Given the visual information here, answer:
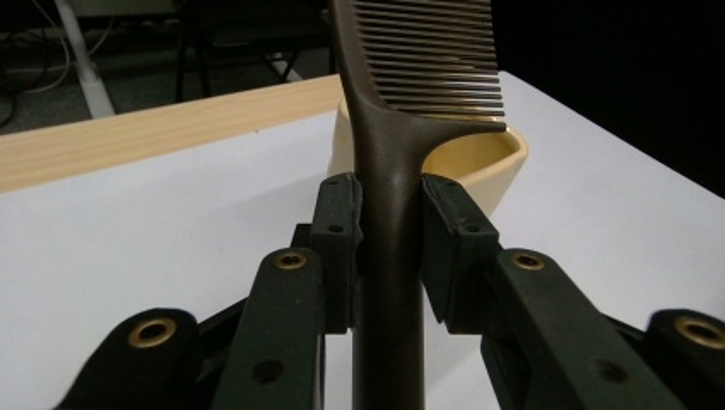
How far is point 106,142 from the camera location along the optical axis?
0.320m

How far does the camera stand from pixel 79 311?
7.83 inches

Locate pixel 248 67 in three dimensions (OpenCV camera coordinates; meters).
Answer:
(-0.508, -0.616, 1.650)

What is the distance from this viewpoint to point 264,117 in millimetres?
389

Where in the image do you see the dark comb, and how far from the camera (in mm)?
[389, 257], 100 mm

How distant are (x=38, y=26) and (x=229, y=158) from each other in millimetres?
1697

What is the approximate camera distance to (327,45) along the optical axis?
1.114m

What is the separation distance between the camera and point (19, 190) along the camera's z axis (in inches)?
9.73

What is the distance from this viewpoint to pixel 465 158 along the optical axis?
0.750 ft

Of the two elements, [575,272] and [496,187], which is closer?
[496,187]

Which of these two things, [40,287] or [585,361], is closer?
[585,361]

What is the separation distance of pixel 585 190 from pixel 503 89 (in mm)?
209

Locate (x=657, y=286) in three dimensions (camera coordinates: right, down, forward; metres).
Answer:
(0.237, 0.065, 0.296)

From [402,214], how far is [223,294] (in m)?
0.160

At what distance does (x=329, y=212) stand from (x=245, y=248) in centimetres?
17.7

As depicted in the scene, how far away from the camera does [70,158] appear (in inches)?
11.81

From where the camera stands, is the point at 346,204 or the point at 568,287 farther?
the point at 346,204

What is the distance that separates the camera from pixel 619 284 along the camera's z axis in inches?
11.37

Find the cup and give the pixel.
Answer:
(486, 163)
